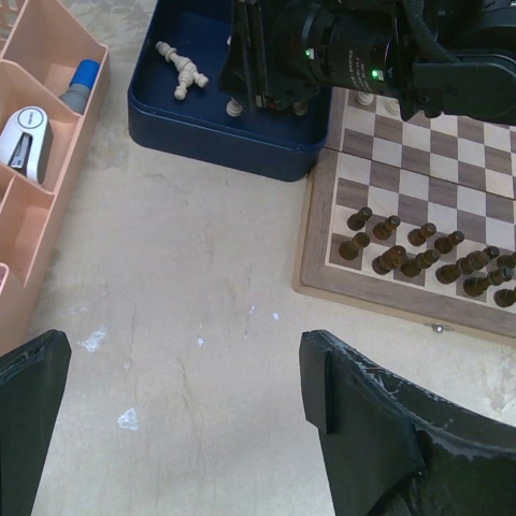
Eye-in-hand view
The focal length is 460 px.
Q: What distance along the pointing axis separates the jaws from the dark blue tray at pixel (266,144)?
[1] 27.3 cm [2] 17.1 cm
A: [1]
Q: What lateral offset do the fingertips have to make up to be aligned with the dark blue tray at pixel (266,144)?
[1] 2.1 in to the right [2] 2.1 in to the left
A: [1]
